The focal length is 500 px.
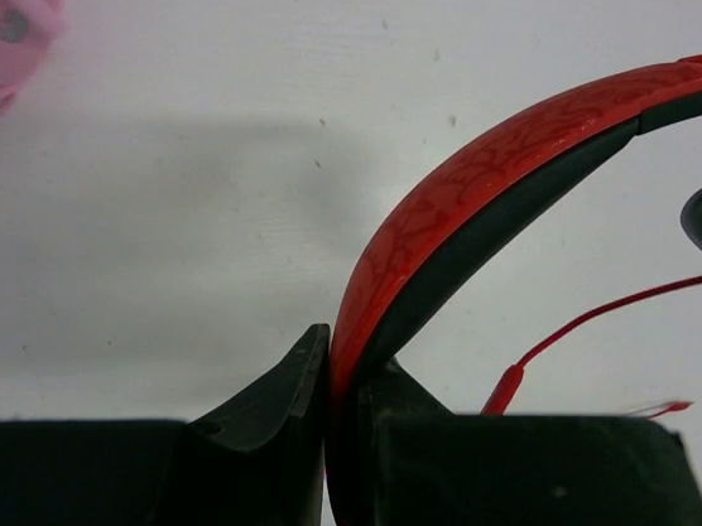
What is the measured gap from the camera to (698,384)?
464 millimetres

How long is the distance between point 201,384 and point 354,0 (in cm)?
27.9

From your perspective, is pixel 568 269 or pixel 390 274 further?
pixel 568 269

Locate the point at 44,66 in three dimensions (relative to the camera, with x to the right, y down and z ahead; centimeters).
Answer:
(-17.8, -11.4, 29.2)

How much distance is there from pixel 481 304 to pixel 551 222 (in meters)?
0.089

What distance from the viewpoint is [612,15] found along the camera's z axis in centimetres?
39.1

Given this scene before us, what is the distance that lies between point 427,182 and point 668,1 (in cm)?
43.6

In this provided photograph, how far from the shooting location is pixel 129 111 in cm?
30.7

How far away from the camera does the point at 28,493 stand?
31 millimetres

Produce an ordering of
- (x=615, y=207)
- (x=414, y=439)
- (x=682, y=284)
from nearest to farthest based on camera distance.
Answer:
(x=414, y=439)
(x=615, y=207)
(x=682, y=284)

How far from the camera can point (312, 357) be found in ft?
0.369

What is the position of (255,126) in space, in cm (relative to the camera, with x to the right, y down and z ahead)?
(-6.2, -8.9, 32.8)

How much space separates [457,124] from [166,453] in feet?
1.188

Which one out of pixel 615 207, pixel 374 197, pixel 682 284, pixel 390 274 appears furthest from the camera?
pixel 682 284

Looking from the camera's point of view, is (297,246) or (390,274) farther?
(297,246)

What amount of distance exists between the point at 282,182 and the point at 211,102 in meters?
0.066

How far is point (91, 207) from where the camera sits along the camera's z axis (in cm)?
30.7

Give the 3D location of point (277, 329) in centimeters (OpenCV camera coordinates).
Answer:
(-5.2, 4.7, 34.7)

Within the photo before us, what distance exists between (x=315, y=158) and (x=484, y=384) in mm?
224

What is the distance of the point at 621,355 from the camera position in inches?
17.07

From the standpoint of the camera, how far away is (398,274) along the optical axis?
0.305 ft

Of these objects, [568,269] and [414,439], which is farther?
[568,269]

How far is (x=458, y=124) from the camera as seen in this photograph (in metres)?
0.366
